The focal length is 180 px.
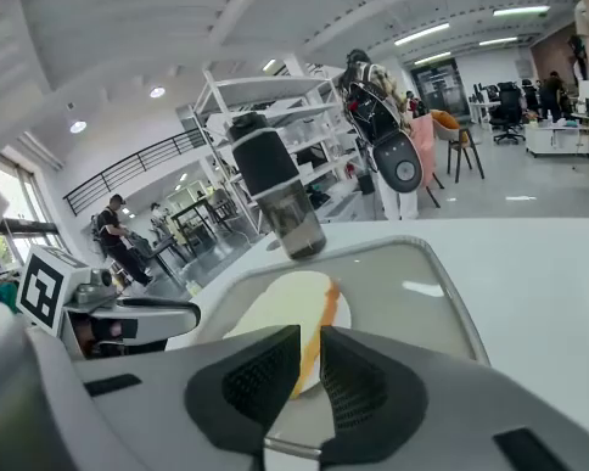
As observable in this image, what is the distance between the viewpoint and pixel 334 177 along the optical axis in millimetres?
3219

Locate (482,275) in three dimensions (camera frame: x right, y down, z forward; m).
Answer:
(0.198, 0.043, 0.136)

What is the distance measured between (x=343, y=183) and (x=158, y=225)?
372.2 cm

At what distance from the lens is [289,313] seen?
174 mm

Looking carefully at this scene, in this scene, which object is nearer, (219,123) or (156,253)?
(219,123)

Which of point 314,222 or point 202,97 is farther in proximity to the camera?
point 202,97

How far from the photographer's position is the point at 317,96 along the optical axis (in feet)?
8.957

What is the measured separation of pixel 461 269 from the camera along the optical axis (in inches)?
6.16

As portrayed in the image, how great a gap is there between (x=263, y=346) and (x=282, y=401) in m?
0.039

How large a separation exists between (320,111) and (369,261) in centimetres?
289.5

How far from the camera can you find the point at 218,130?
1.743 metres

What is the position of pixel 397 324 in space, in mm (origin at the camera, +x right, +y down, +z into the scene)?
(97, 86, 150)

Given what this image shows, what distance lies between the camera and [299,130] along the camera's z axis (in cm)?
210.5

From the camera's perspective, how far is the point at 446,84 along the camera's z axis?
110.25 inches

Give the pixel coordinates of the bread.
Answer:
(279, 304)

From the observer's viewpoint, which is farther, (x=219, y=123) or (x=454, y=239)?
(x=219, y=123)

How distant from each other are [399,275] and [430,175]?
191.5 centimetres

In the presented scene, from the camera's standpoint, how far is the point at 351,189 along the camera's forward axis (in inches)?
98.13
